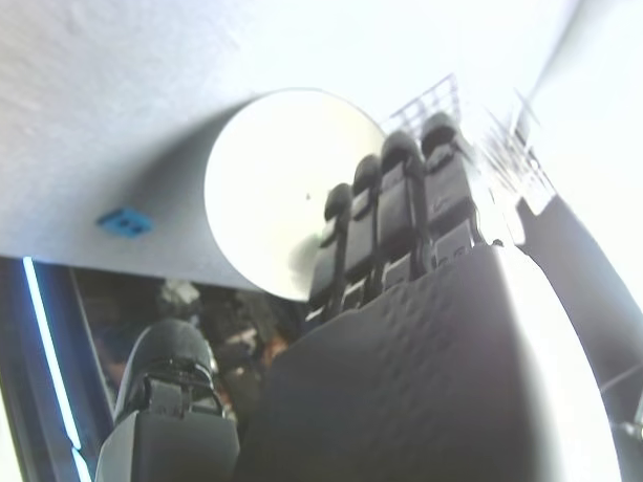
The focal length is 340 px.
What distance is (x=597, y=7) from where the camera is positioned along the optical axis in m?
0.38

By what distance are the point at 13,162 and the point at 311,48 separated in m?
0.22

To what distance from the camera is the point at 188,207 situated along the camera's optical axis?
39.3cm

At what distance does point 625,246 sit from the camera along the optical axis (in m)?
0.56

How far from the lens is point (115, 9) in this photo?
0.631 feet

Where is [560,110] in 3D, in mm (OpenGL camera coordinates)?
(365, 200, -508)

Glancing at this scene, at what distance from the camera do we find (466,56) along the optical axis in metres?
0.38

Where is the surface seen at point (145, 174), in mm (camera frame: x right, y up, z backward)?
(-153, 58, -315)

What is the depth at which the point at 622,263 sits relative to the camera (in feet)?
1.94

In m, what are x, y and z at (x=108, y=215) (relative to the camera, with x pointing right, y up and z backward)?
(-0.200, 0.024, -0.340)

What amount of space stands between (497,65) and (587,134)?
0.20 meters

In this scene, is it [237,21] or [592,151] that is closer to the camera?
[237,21]

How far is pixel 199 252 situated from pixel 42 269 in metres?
0.30

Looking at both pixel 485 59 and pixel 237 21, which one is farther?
pixel 485 59

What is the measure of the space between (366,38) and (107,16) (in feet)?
0.61

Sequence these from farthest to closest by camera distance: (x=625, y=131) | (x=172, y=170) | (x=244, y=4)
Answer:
(x=625, y=131)
(x=172, y=170)
(x=244, y=4)

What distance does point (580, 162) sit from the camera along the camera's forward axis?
54.0 centimetres

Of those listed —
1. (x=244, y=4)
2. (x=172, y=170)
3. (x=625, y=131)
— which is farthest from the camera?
(x=625, y=131)

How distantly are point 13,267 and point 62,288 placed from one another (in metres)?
0.08

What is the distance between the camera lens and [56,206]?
0.30 meters

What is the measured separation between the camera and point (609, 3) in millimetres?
366

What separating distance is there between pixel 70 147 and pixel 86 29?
92 millimetres
